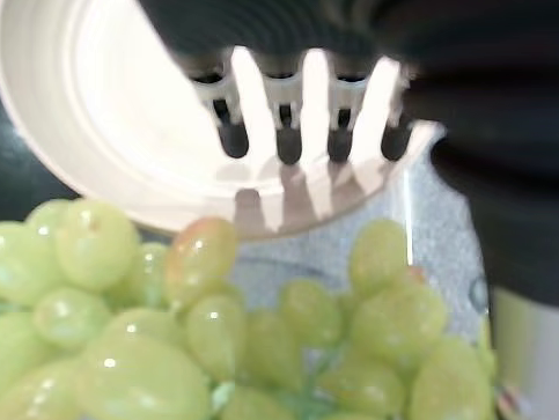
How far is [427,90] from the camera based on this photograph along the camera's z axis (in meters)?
0.062

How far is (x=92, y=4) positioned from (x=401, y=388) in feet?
0.784

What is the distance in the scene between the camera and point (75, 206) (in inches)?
5.34

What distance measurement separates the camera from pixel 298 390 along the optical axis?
0.114 m

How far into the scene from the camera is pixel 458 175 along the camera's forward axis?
62 mm

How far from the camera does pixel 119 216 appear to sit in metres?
0.139

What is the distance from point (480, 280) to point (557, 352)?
56.4 centimetres

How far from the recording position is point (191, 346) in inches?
4.57

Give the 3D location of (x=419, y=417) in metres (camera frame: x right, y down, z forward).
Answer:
(0.042, 0.062, 0.100)

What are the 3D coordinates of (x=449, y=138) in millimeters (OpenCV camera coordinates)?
(30, -13, 63)

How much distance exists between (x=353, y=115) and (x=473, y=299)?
0.520 m

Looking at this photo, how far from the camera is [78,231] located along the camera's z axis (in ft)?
0.428

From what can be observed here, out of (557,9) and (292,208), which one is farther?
(292,208)

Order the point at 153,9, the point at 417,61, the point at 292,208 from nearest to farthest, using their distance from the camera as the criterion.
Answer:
the point at 417,61 < the point at 153,9 < the point at 292,208

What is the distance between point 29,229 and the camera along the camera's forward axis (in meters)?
0.141

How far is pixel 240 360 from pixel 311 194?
86 millimetres
